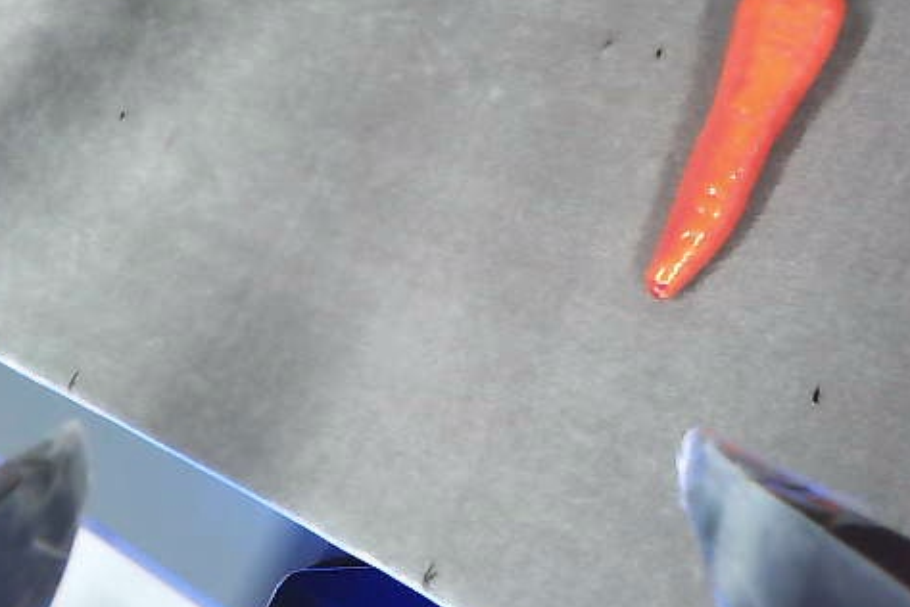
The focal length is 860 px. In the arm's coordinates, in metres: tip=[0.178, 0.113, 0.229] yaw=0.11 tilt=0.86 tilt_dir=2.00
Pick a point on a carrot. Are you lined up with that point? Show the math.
Carrot: at (791, 12)
Spot straight below the gripper: (589, 594)
Offset right in the picture ≈ 0.102 m
Offset up in the picture ≈ 0.204 m
Picture right, in the arm's axes = (cos(yaw), sin(yaw)) = (cos(0.11), sin(0.11)) = (0.994, 0.110)
Picture up, in the arm's axes = (-sin(yaw), cos(yaw)) = (-0.110, 0.994)
Move = offset right × picture right + offset up × picture up = 0.102 × (0.994, 0.110) + 0.204 × (-0.110, 0.994) = (0.079, 0.214) m
Target = tip + move = (0.178, 0.113) + (0.079, 0.214) = (0.257, 0.327) m
Length of the move = √(0.079² + 0.214²) = 0.228 m
Lined up (within 0.02 m)? 0.228 ≥ 0.02, so no
